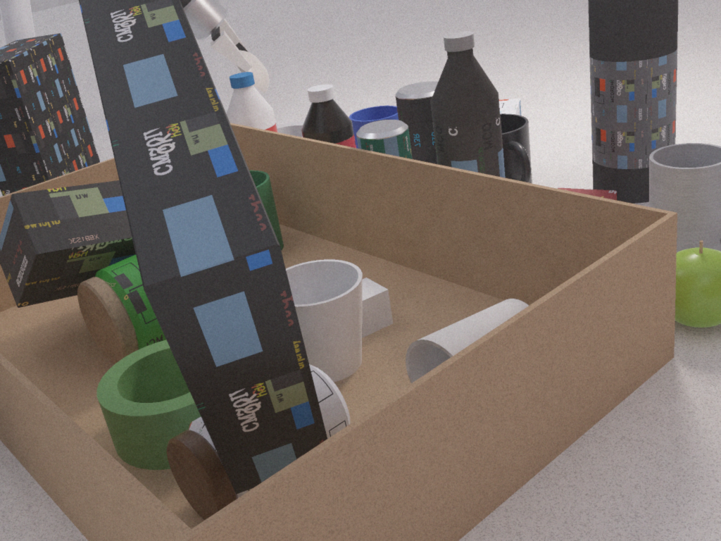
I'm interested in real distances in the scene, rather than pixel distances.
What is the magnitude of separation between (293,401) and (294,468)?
0.055 m

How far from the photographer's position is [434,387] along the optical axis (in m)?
0.435

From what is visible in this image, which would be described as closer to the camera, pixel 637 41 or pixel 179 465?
pixel 179 465

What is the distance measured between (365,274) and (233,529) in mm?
475

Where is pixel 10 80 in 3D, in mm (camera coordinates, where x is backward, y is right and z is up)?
(-944, -406, 221)

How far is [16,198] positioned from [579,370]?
1.579ft

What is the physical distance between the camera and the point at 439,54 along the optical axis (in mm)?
1719

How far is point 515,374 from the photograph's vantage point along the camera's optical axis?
48.3 centimetres

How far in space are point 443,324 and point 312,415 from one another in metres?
0.284

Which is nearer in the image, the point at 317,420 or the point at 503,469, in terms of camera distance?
the point at 317,420

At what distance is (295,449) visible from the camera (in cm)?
46.2

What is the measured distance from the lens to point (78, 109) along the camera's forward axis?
1123 millimetres

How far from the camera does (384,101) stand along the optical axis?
1.436 metres

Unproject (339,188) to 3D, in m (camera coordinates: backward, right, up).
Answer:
(-0.855, -0.022, 0.086)

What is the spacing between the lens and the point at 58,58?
3.531 feet

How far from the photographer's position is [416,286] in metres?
0.781

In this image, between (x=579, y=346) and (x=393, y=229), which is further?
(x=393, y=229)

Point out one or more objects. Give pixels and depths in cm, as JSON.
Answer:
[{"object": "box", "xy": [203, 239], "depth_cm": 35.5}]
